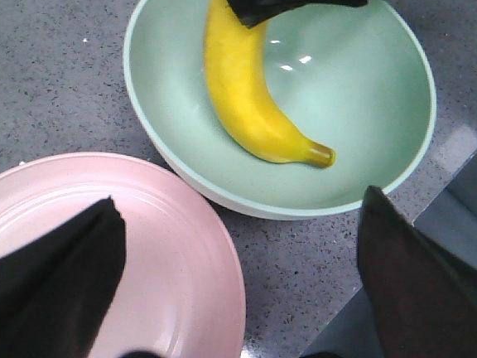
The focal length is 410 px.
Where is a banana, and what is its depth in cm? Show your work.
Location: (249, 115)
Edges: (209, 6), (290, 161)
Size in the image = sqrt((290 - 209)**2 + (161 - 6)**2) = 175 px
Actual size ~ 12.1 cm
Distance = focal length * actual size / size in the image = 410 * 12.1 / 175 = 28.3 cm
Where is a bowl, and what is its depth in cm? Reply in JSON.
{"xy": [349, 76], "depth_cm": 32.7}
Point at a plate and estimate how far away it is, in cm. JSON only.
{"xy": [178, 306], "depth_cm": 26.1}
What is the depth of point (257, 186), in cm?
29.2
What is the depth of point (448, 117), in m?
0.380
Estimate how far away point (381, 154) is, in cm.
27.5
